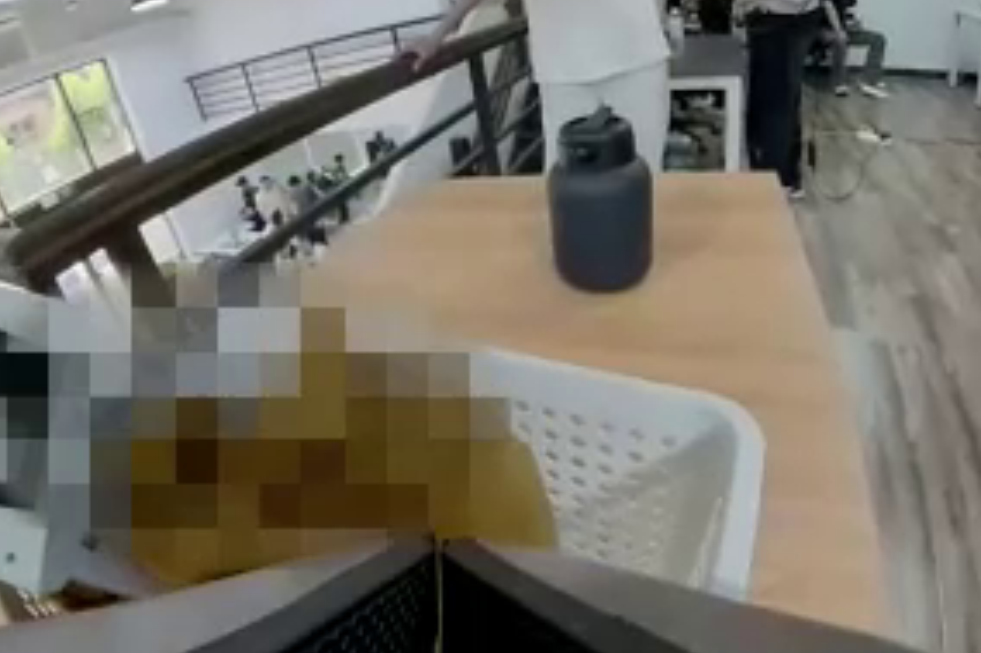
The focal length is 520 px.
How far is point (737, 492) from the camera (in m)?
0.17
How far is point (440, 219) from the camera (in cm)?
99.1
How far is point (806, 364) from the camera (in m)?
0.48
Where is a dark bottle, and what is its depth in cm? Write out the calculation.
Pixel: (599, 205)
Endpoints: (599, 108), (599, 291)
Span in pixels = 291 - 108 = 183 px
Physical span ≈ 22.8 cm
Depth = focal length × physical span / span in pixels = 520 × 22.8 / 183 = 64.8 cm
